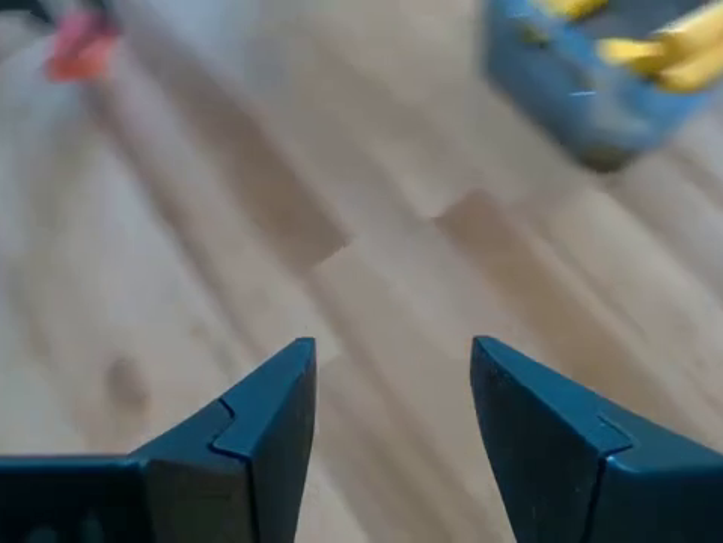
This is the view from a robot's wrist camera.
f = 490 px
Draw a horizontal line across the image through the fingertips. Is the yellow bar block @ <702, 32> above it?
yes
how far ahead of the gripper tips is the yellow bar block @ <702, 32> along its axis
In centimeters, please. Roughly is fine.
approx. 22 cm
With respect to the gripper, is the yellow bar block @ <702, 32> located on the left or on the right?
right
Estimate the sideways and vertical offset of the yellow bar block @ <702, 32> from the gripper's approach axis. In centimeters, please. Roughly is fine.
19 cm right / 9 cm up
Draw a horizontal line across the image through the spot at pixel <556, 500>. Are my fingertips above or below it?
above
